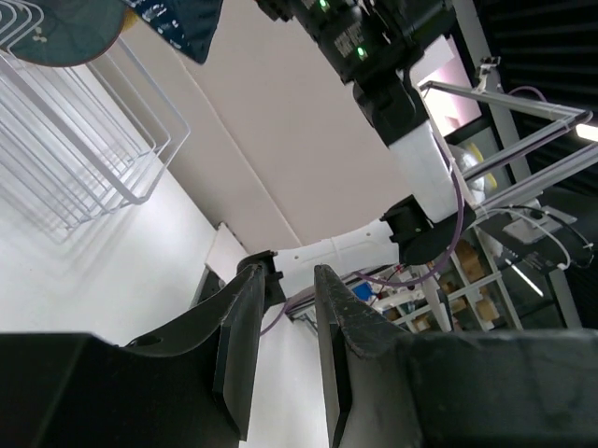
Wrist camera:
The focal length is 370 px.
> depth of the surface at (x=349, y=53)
That's 0.343 m.
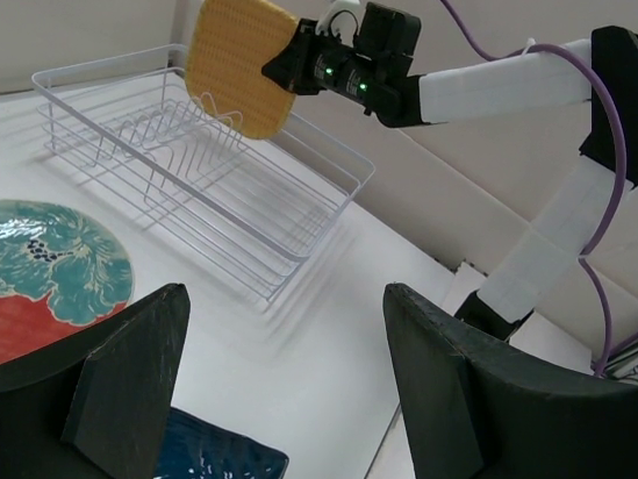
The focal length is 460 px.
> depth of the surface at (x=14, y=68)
That's 0.679 m.
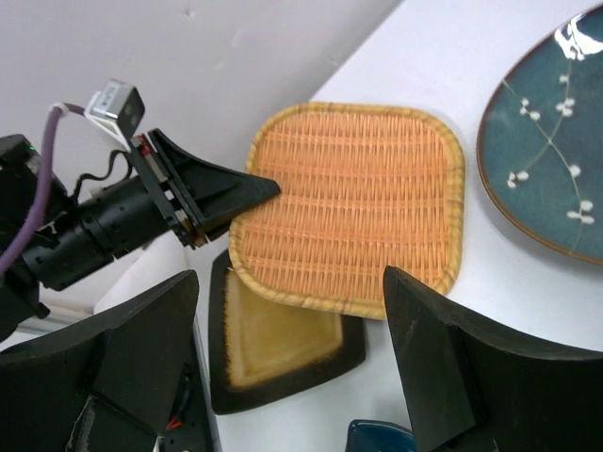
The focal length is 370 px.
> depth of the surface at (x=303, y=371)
That's 0.330 m.
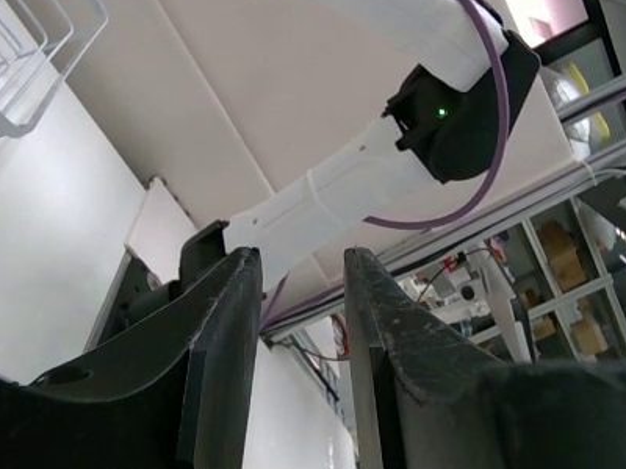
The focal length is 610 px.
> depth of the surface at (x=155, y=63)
That's 0.785 m.
